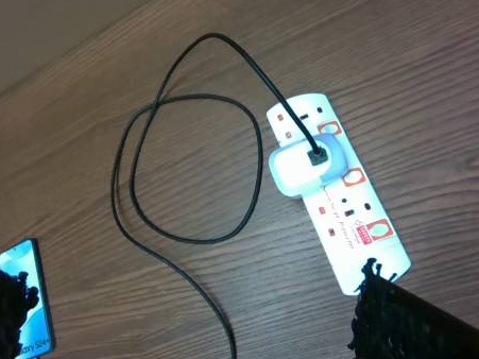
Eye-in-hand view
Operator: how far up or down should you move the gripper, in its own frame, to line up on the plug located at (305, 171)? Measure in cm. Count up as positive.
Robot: -6.8
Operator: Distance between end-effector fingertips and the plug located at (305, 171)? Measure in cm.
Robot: 25.3
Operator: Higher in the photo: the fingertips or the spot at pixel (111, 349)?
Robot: the fingertips
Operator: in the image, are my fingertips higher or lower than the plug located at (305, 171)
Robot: lower
